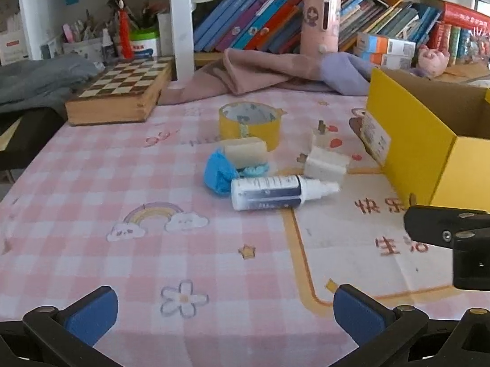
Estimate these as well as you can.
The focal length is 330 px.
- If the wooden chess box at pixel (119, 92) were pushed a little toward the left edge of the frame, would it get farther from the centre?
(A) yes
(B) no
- A
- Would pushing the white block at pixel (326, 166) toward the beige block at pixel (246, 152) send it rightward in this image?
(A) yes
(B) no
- B
